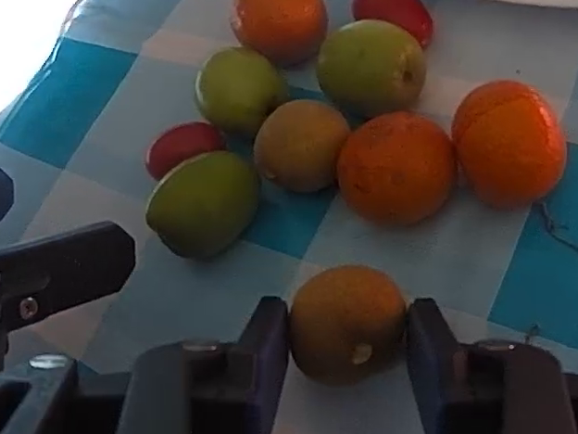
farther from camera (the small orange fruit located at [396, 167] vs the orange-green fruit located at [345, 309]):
The small orange fruit.
